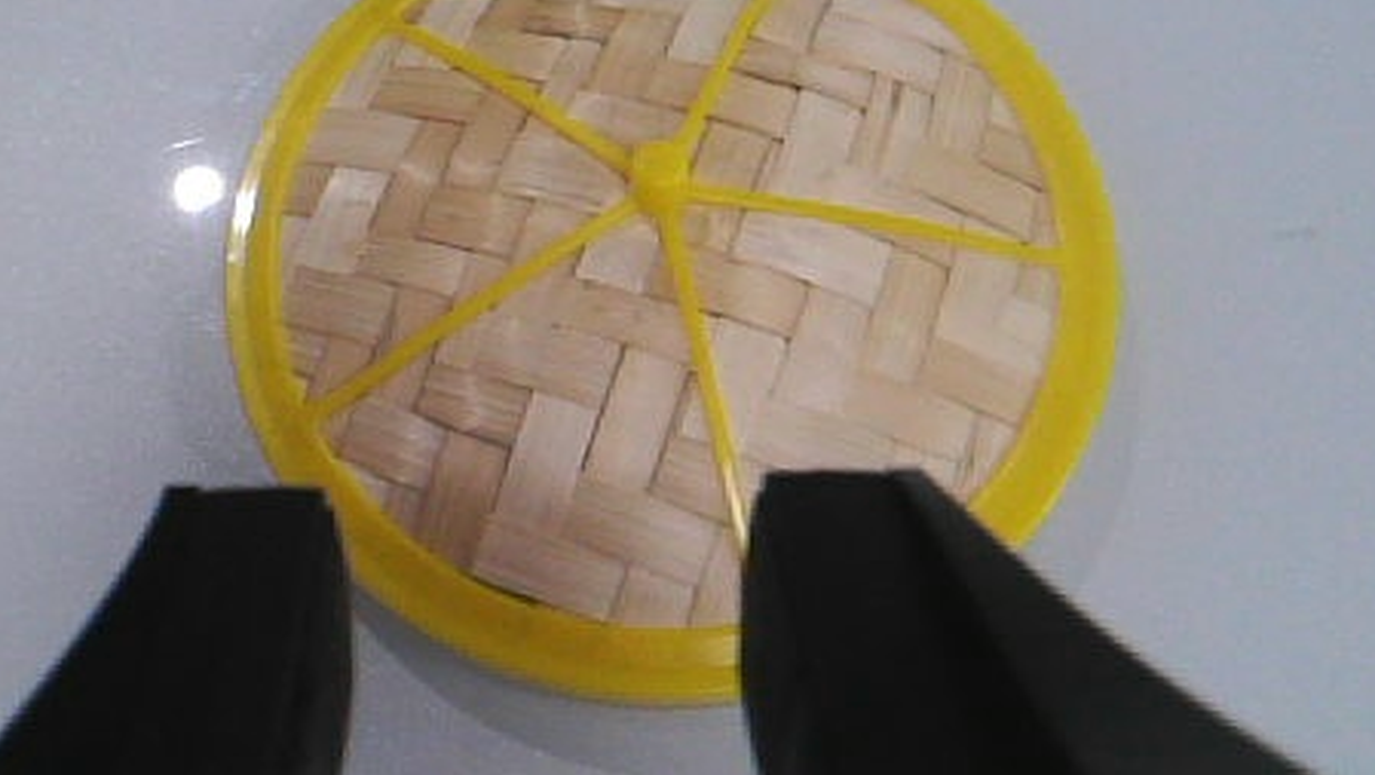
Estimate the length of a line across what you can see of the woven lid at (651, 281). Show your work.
Actual size: about 21.7 cm
Endpoints: (292, 476), (1041, 71)
Size in pixels = sqrt((1041 - 292)^2 + (476 - 71)^2) = 851 px
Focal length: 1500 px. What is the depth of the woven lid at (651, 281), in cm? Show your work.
Distance = focal length * actual size / size in pixels = 1500 * 21.7 / 851 = 38.2 cm
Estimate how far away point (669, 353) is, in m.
0.347
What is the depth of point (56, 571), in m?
0.365
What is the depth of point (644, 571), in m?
0.334
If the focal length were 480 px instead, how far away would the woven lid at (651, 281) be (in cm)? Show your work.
Distance = focal length * actual size / size in pixels = 480 * 21.7 / 851 = 12.2 cm
